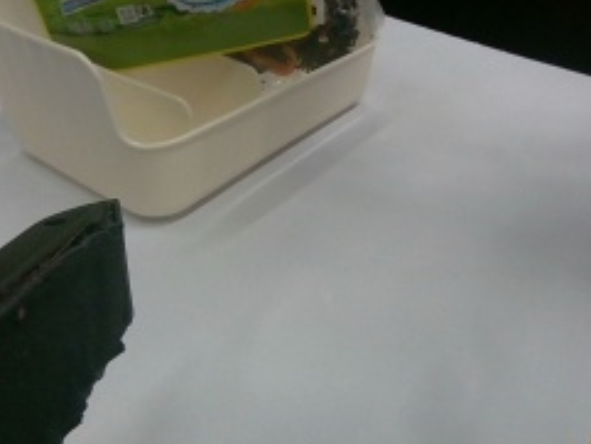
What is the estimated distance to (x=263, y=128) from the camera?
304mm

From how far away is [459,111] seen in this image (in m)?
0.40

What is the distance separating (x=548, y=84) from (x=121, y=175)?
1.218 ft

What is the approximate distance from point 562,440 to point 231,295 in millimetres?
147

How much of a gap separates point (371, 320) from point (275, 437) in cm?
6.9

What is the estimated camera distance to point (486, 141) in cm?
36.7

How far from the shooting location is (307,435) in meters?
0.19

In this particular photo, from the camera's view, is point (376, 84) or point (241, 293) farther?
point (376, 84)

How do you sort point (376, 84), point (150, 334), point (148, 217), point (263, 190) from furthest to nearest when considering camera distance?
point (376, 84) > point (263, 190) > point (148, 217) > point (150, 334)

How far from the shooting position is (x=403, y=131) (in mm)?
372

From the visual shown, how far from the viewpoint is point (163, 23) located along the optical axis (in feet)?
0.89

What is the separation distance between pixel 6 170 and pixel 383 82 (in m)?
0.28

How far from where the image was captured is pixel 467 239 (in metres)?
0.28

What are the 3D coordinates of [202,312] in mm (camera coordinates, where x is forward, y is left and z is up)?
(237, 40, -39)

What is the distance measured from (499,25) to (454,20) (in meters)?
0.07

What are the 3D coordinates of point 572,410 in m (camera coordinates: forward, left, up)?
(0.203, -0.109, -0.074)

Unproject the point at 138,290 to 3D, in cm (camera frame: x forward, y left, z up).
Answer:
(24.7, 7.0, -3.1)

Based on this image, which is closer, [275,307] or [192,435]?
[192,435]

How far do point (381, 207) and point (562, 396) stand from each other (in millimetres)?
135

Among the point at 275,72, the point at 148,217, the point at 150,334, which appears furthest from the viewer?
the point at 275,72

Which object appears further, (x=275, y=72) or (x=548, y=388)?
(x=275, y=72)

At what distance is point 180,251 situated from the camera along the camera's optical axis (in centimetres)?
26.8

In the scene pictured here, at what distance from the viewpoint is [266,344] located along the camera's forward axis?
22.5 cm
